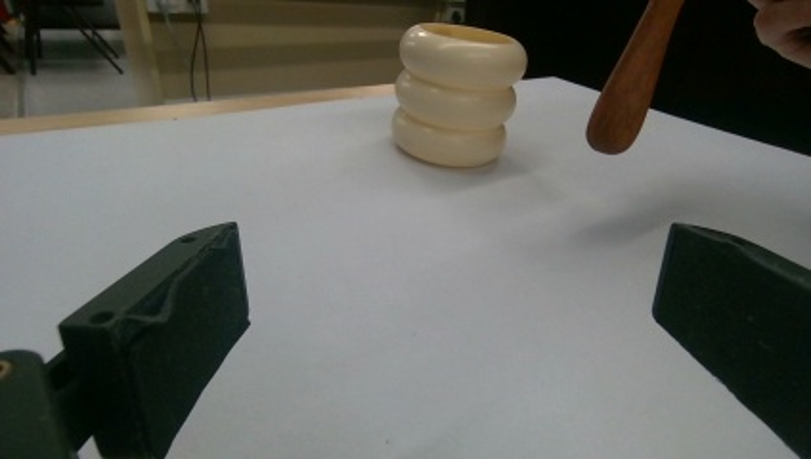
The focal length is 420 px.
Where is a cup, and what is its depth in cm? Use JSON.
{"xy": [460, 92], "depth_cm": 31.8}
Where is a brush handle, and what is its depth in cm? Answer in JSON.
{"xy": [632, 81], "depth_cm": 24.3}
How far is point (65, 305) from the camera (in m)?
0.186
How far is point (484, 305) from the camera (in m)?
0.220
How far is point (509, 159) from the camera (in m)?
0.390
